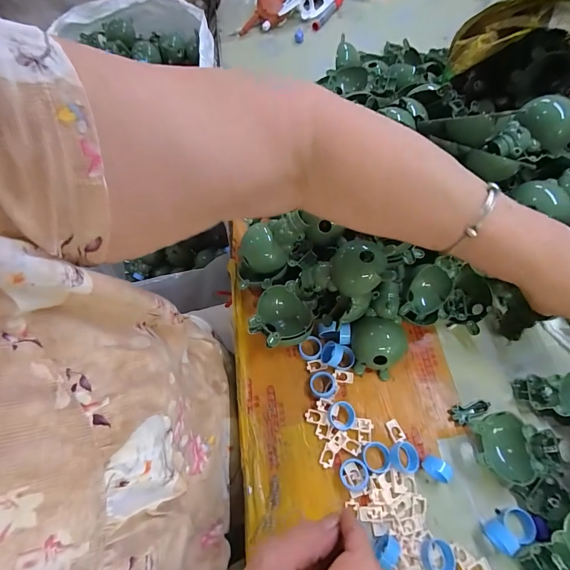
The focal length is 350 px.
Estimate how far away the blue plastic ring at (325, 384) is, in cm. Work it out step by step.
Edge pixels: (308, 384), (337, 384)
Actual size ≈ 3.0 cm
Size in pixels = 337 − 308 = 29 px
Distance = focal length × actual size ÷ size in pixels = 350 × 3.0 ÷ 29 = 36.2 cm
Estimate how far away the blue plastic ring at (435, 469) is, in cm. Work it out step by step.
Edge pixels: (423, 459), (452, 478)
Actual size ≈ 3.2 cm
Size in pixels = √((452 − 423)² + (478 − 459)²) = 35 px
Distance = focal length × actual size ÷ size in pixels = 350 × 3.2 ÷ 35 = 32.0 cm
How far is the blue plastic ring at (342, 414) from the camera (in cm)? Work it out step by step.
Edge pixels: (341, 400), (342, 431)
Actual size ≈ 3.1 cm
Size in pixels = √((342 − 341)² + (431 − 400)²) = 31 px
Distance = focal length × actual size ÷ size in pixels = 350 × 3.1 ÷ 31 = 35.0 cm
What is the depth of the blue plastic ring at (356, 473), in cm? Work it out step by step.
Edge pixels: (354, 458), (354, 493)
Actual size ≈ 3.3 cm
Size in pixels = 493 − 458 = 35 px
Distance = focal length × actual size ÷ size in pixels = 350 × 3.3 ÷ 35 = 33.0 cm
